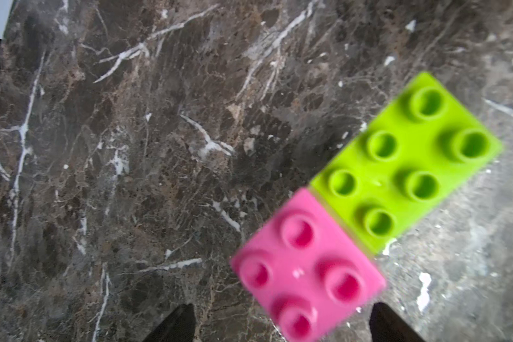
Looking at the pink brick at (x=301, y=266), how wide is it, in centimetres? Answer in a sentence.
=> A grasp on the pink brick at (x=301, y=266) requires a jaw opening of about 3cm.
